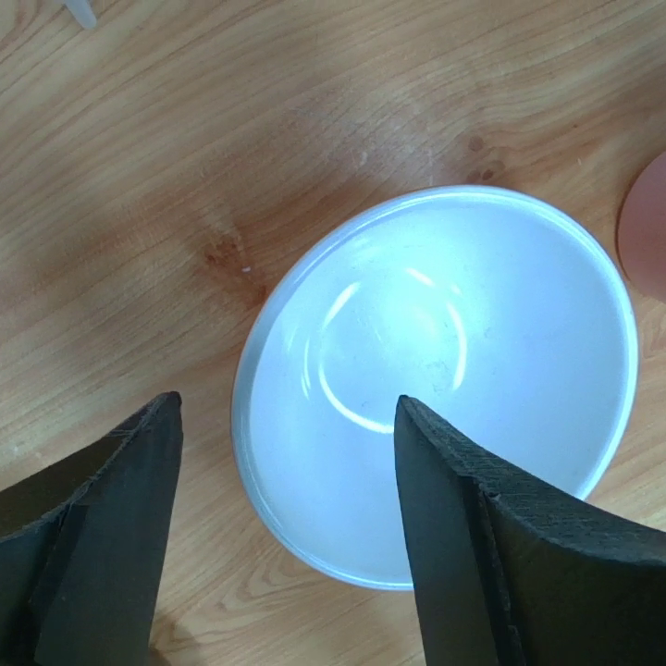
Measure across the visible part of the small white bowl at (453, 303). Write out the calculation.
True size: about 11.4 cm
Edge pixels: (241, 476), (620, 278)
Size in the image = sqrt((620 - 241)^2 + (476 - 278)^2) = 428 px
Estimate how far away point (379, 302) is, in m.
0.19
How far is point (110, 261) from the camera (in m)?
0.19
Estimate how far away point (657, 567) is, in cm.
4.3
